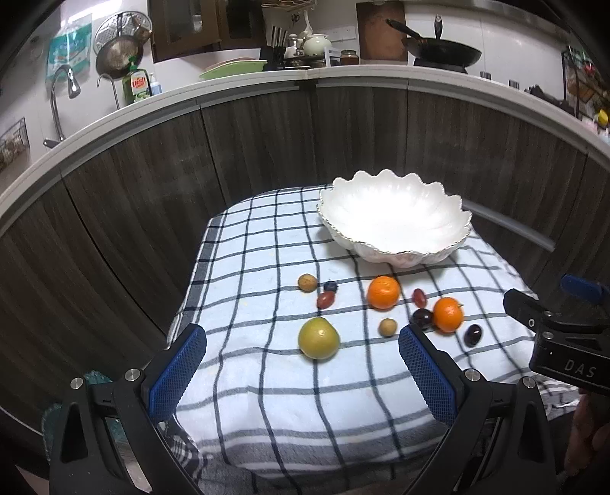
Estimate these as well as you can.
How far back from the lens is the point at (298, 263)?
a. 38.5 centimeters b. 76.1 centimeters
a. 38.5 centimeters

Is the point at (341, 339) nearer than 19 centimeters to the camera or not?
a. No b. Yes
a. No

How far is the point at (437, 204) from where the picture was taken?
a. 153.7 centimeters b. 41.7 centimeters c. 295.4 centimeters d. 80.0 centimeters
b. 41.7 centimeters

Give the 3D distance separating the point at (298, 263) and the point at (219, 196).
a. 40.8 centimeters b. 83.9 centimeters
a. 40.8 centimeters

